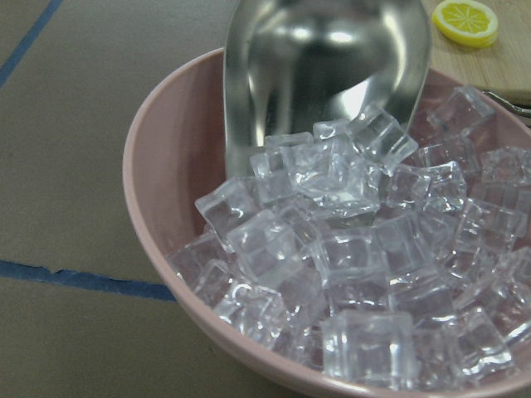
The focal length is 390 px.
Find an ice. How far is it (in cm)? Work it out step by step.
Pixel: (367, 361)
Opposite edges: (322, 347), (413, 351)
Span in the image = √((413 - 322)² + (351 - 347)²) = 91 px
True span ≈ 2.9 cm
Distance = focal length × true span / span in the image = 390 × 2.9 / 91 = 12.4 cm
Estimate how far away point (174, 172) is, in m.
0.205
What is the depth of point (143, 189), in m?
0.177
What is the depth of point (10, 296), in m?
0.220
